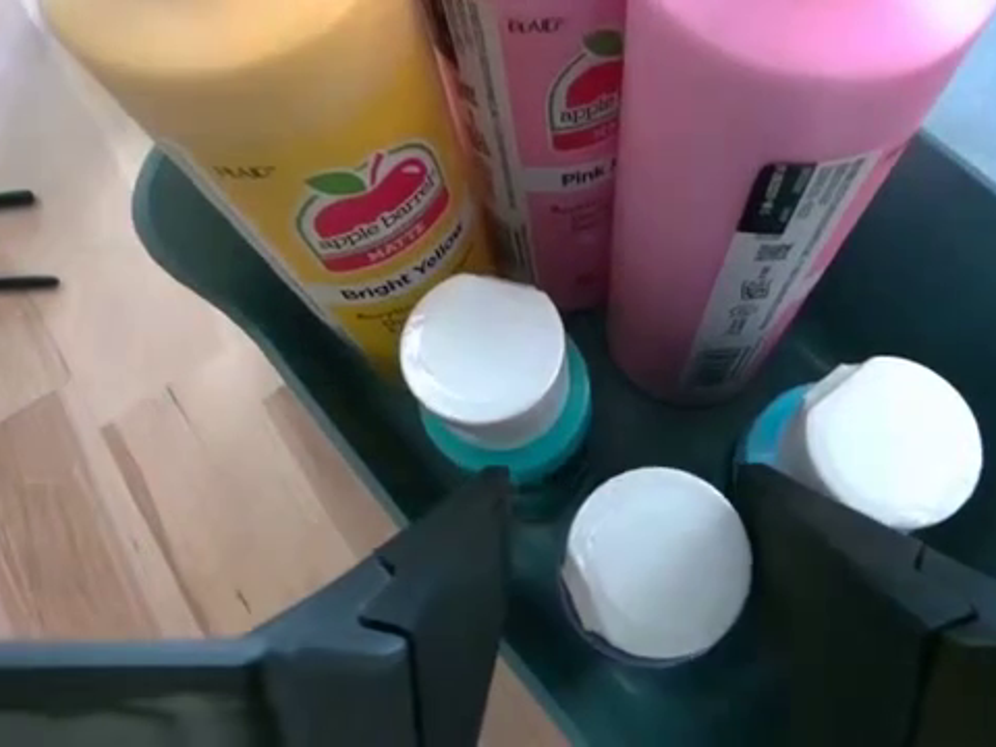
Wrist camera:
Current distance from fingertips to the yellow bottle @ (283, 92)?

7.8cm

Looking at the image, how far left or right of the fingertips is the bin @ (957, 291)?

8.2cm to the right

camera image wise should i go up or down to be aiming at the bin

up

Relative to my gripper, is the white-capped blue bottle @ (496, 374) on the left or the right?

left

